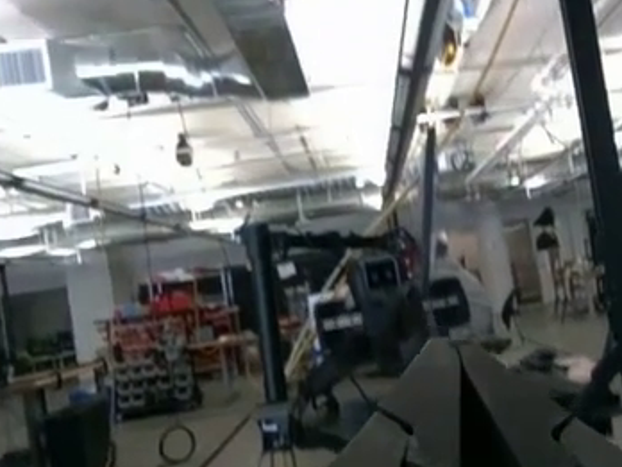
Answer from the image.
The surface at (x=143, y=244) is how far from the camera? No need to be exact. approx. 18 ft
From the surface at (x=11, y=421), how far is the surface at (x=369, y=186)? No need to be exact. approx. 11 ft
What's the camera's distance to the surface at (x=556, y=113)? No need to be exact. approx. 15 ft
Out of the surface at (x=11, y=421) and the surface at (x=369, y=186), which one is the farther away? the surface at (x=369, y=186)
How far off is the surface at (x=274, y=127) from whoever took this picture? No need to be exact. approx. 17 ft
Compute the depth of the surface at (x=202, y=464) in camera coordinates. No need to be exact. approx. 12 ft
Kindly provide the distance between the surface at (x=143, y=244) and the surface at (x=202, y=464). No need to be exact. approx. 8 ft
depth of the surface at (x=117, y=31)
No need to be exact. approx. 13 ft
